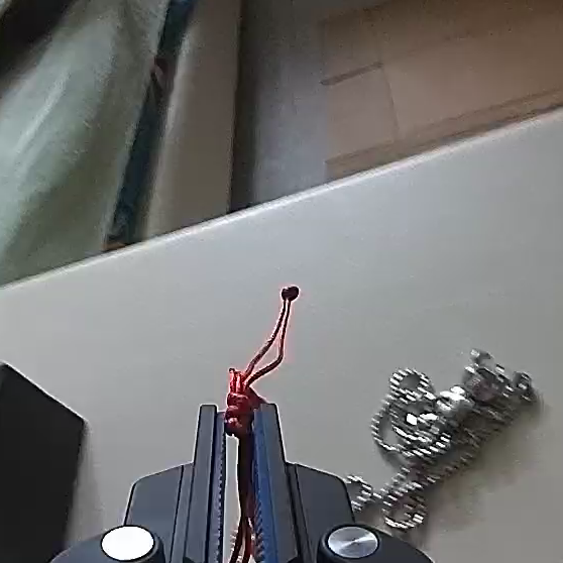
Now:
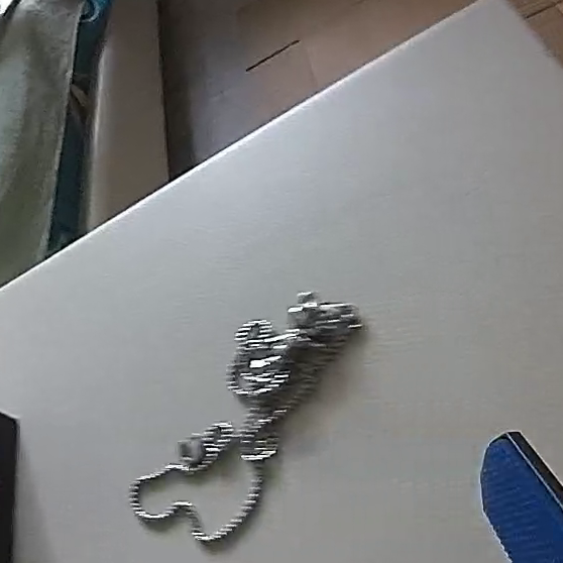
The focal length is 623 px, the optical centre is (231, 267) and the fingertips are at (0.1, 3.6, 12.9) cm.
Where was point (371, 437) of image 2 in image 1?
[537, 522]
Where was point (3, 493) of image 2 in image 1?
[59, 503]
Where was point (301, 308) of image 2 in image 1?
[475, 368]
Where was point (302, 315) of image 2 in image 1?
[476, 376]
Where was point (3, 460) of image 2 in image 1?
[63, 464]
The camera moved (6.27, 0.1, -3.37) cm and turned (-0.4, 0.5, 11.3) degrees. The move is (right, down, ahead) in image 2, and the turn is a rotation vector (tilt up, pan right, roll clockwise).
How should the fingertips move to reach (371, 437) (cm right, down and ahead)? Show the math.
In image 1: (537, 522)
Lens distortion: too large to triangulate
Estimated depth ≈ 20.7 cm
Right of the camera ≈ 4.9 cm
Down from the camera ≈ 5.9 cm
From the fingertips = (right, down, depth) - fingertips = (4.9, 5.9, 20.7) - (0.1, 3.6, 12.9) = (4.8, 2.3, 7.8) cm
Would the fingertips close on that exact spot? no
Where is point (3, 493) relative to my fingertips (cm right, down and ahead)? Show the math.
In image 1: (59, 503)
Lens distortion: too large to triangulate
Estimated depth ≈ 29.7 cm
Right of the camera ≈ -12.0 cm
Down from the camera ≈ 12.0 cm
From the fingertips = (right, down, depth) - fingertips = (-12.0, 12.0, 29.7) - (0.1, 3.6, 12.9) = (-12.1, 8.4, 16.8) cm
Would the fingertips close on that exact spot? no
